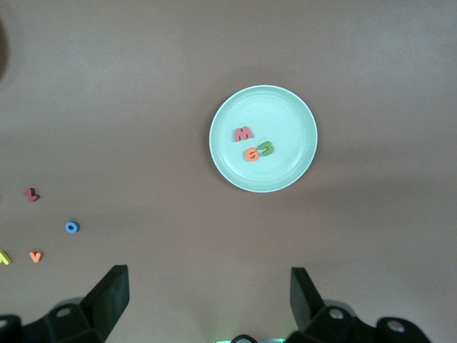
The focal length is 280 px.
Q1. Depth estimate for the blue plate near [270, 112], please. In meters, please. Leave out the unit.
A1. 0.512

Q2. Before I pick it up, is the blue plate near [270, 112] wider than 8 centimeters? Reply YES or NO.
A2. YES.

